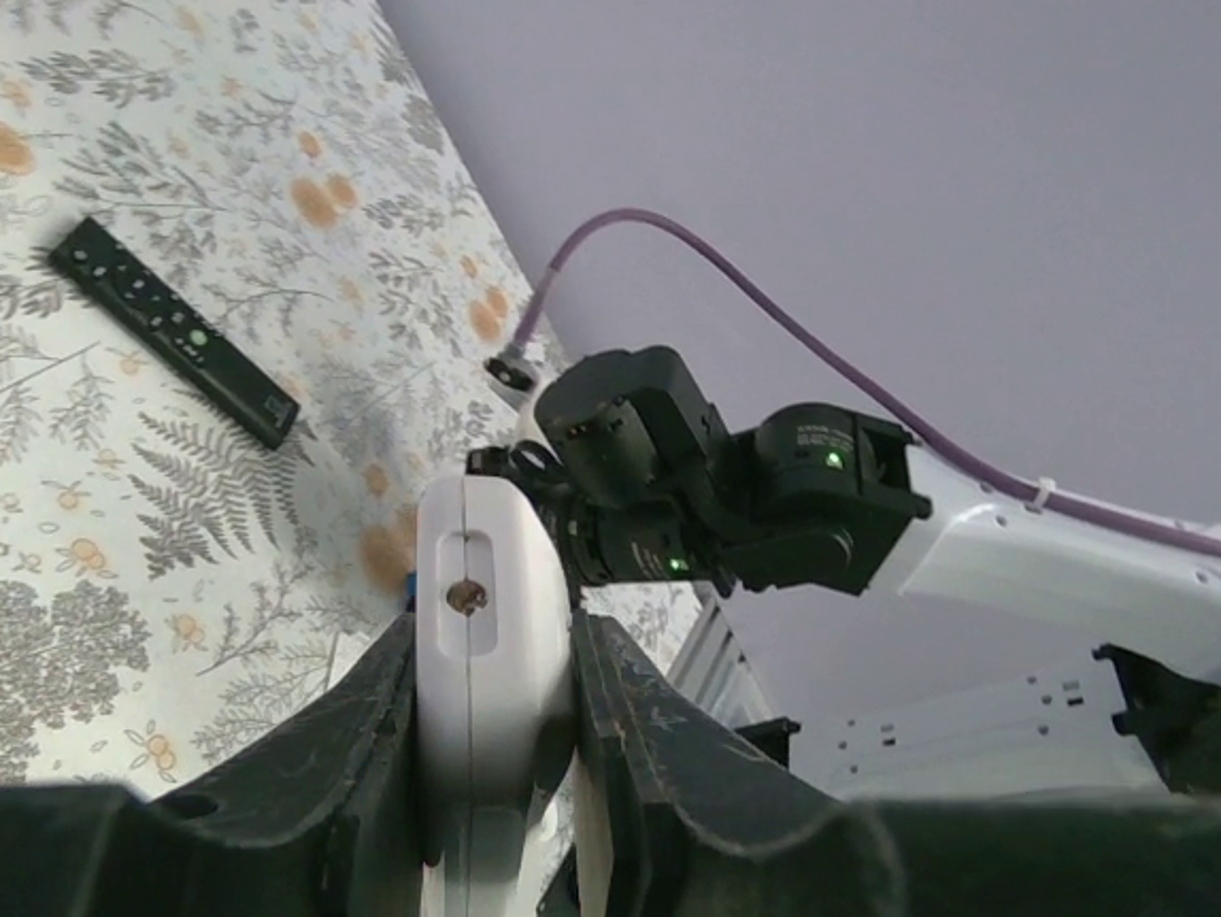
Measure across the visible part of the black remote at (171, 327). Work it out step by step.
Actual size ≈ 14.8 cm
Opposite edges: (67, 237), (289, 429)
Apparent size = sqrt((289 - 67)^2 + (429 - 237)^2) = 294 px
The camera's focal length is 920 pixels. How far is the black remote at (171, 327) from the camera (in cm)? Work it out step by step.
Depth = focal length * actual size / apparent size = 920 * 14.8 / 294 = 46.3 cm
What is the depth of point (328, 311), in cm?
61.9
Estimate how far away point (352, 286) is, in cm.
64.9
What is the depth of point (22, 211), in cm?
45.4
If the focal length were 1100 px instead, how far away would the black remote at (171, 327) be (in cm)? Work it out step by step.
Depth = focal length * actual size / apparent size = 1100 * 14.8 / 294 = 55.4 cm
